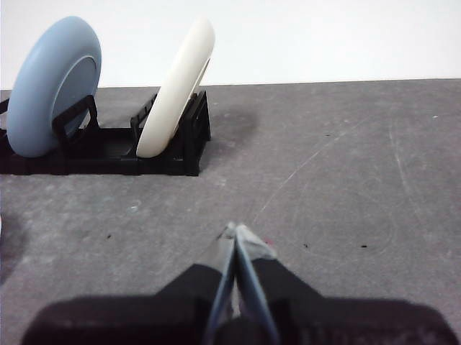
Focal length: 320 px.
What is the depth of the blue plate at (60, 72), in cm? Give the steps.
Physical size ≈ 18.0 cm
Opposite edges: (10, 145), (92, 30)
Size in the image = sqrt((92 - 10)^2 + (145 - 30)^2) = 141 px
Depth = focal length * physical size / size in the image = 320 * 18.0 / 141 = 40.9 cm
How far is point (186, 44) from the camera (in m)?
0.34
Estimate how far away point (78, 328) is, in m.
0.05
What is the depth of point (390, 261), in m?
0.28
